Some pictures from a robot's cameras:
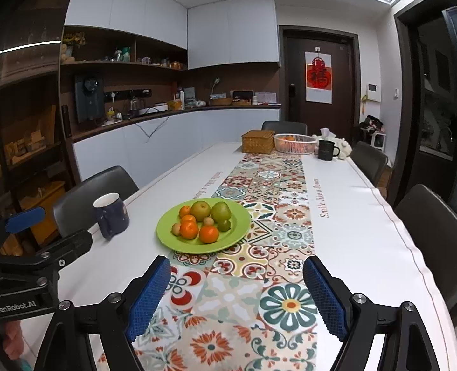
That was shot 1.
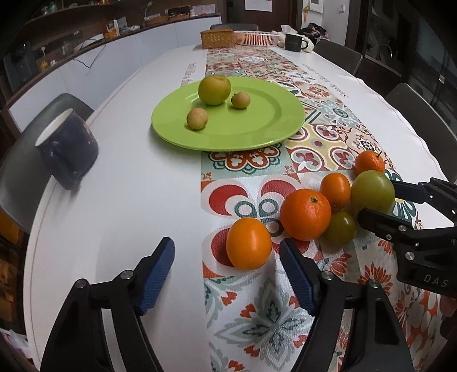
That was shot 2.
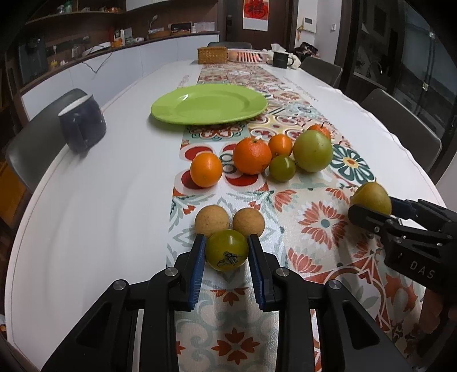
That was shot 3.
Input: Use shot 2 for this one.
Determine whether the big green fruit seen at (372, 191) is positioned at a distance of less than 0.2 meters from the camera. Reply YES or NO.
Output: YES
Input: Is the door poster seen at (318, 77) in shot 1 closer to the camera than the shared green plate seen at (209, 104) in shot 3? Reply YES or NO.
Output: NO
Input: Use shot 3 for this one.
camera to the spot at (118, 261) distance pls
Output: approx. 0.12 meters
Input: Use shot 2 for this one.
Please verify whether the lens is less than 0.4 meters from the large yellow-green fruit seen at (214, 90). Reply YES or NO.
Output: YES
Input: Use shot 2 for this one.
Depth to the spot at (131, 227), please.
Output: approx. 0.15 meters
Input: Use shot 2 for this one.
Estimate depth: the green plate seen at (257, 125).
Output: approx. 0.21 meters
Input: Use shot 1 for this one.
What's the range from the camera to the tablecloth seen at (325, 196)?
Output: approx. 0.56 meters
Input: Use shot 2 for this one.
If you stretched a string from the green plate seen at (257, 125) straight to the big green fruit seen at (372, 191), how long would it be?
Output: approx. 0.16 meters
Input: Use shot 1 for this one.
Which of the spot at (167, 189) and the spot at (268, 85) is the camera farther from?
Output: the spot at (268, 85)
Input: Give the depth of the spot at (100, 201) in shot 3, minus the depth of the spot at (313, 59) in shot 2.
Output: -0.36 meters
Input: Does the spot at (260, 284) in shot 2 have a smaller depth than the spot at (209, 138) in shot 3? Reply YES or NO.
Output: YES
